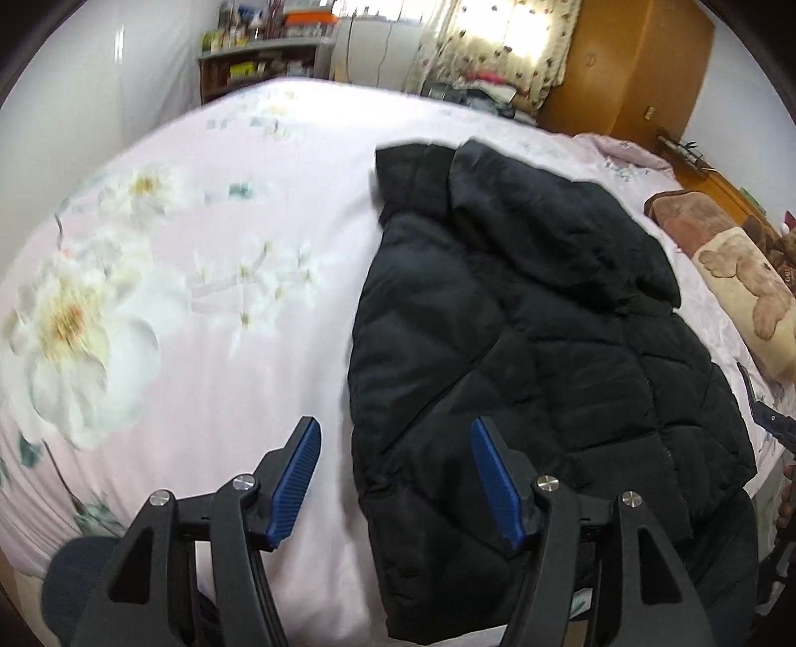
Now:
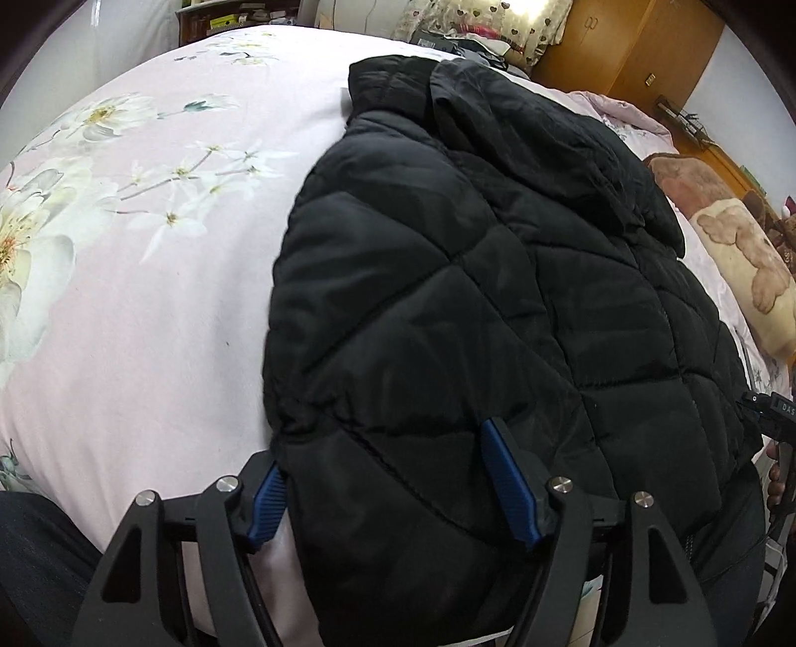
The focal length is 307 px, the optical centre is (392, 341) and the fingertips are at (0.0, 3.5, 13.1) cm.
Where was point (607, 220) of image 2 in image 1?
[600, 300]
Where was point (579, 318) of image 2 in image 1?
[568, 396]
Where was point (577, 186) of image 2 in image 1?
[573, 276]
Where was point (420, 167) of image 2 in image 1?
[446, 286]
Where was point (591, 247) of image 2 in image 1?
[582, 335]
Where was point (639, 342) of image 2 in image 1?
[616, 410]
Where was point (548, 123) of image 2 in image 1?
[550, 213]
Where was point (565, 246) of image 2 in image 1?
[559, 339]
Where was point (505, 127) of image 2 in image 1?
[514, 221]
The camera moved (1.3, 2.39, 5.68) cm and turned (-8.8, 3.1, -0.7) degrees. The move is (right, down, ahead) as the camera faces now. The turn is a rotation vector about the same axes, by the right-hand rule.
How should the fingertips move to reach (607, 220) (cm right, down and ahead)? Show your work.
Same point in image 1: (600, 300)
Lens distortion: too large to triangulate
Depth ≈ 19.1 cm
Right of the camera ≈ 17.7 cm
Down from the camera ≈ -9.9 cm
Offset = (right, down, depth) - fingertips = (17.7, -9.9, 19.1) - (0.0, 3.5, 13.1) = (17.7, -13.4, 6.0) cm
Would the fingertips close on that exact spot? no
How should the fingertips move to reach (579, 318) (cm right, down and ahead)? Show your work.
Same point in image 1: (568, 396)
Lens distortion: large, but it has little effect on this depth
Corrected for the turn = (568, 396) rotated by (8.8, -3.1, 0.7) degrees = (544, 349)
Disparity in x = 544 - 579 = -35 px
Pixels from centre = 544 - 392 = 152 px
Depth = (focal length * move right - pixels from centre * move ahead) / disparity = (307 * 1.3 - 152 * 5.68) / (-35) = (399.1 - 863.36) / (-35) = -464.26 / (-35) = 13.3 cm
Right of the camera ≈ 9.4 cm
Down from the camera ≈ -1.2 cm
Offset = (right, down, depth) - fingertips = (9.4, -1.2, 13.3) - (0.0, 3.5, 13.1) = (9.4, -4.7, 0.2) cm
Would the fingertips close on that exact spot? no
